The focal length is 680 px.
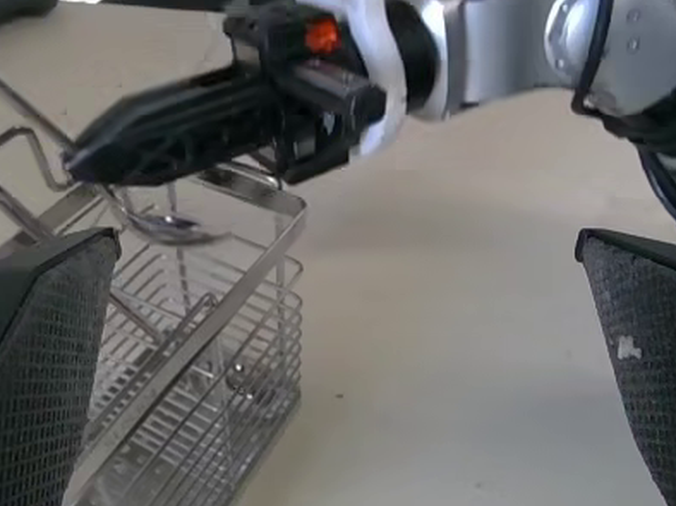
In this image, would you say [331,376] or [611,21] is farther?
[331,376]

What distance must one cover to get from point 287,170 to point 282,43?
45 millimetres

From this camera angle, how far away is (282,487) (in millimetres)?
322

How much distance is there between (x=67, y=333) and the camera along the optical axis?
0.266ft

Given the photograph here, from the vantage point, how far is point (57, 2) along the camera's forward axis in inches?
28.02

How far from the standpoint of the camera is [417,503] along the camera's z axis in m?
0.320

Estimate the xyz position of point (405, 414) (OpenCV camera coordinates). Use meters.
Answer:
(0.034, 0.081, 0.354)

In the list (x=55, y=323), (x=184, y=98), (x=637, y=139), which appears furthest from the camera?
(x=637, y=139)

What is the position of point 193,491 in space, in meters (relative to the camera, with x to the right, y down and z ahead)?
(-0.066, 0.108, 0.310)

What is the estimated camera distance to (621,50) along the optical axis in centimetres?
25.7

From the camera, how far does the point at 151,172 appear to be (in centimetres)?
21.2

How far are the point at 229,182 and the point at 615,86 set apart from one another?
0.513 feet

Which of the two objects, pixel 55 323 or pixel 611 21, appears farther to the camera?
pixel 611 21

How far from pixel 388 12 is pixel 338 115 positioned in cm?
5.3

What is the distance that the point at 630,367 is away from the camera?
9.4cm

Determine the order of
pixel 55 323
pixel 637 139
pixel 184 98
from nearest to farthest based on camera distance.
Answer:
pixel 55 323 < pixel 184 98 < pixel 637 139

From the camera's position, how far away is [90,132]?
0.671ft

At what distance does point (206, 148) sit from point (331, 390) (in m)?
0.183

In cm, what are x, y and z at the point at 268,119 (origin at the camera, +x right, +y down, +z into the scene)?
(-2.4, -4.6, 22.6)

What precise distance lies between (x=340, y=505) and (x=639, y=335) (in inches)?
9.93

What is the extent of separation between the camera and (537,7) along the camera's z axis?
24.8cm

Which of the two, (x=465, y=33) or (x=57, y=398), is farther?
(x=465, y=33)

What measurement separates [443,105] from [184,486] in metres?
0.202
